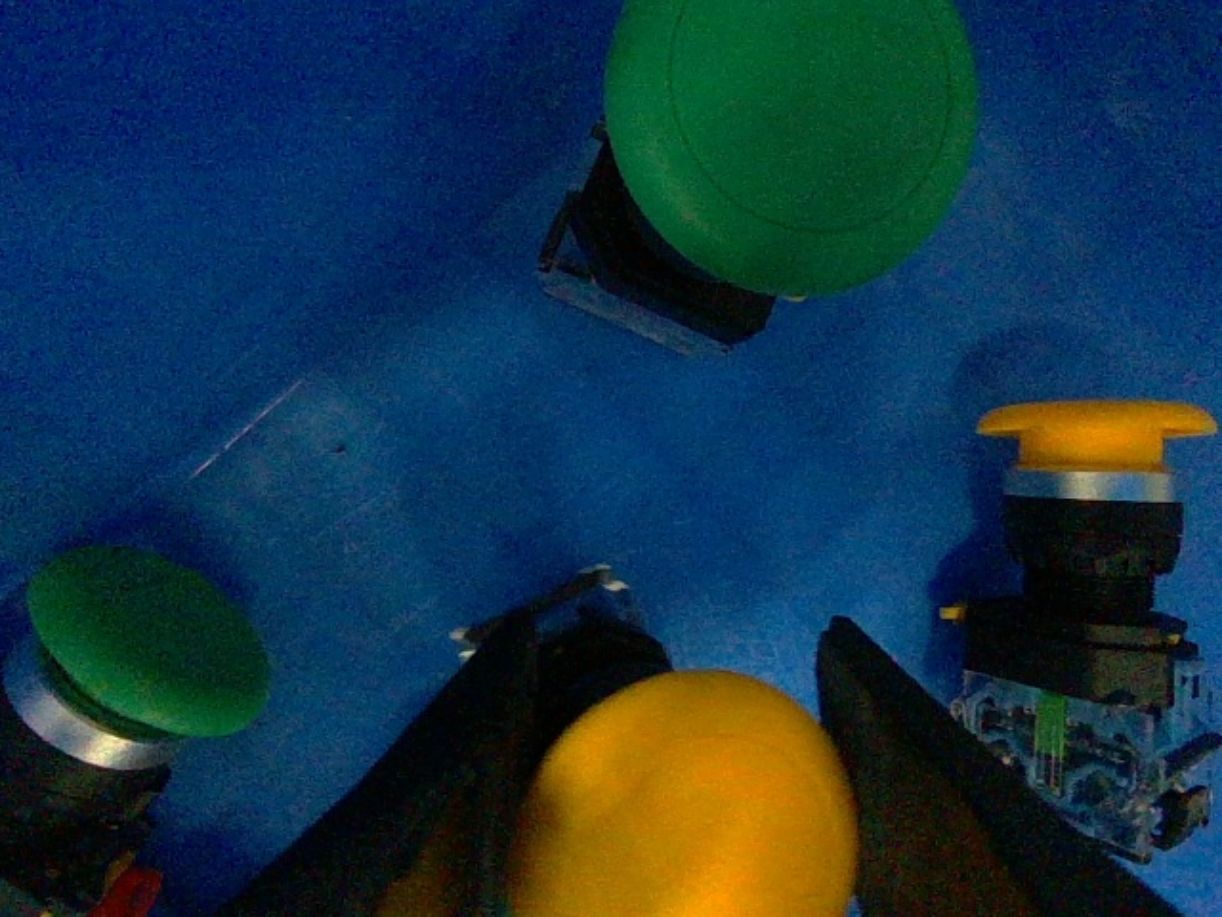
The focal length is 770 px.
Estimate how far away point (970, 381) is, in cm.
16.5
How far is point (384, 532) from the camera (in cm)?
13.9
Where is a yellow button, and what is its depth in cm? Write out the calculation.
Pixel: (694, 797)
Edge pixels: (529, 794), (850, 794)
Size in pixels = 850 - 529 = 321 px
Actual size ≈ 3.3 cm
Distance from the camera = focal length · actual size / size in pixels = 770 · 3.3 / 321 = 7.9 cm
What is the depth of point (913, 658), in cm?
16.1
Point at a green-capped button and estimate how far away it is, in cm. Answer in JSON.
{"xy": [138, 629], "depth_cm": 11.2}
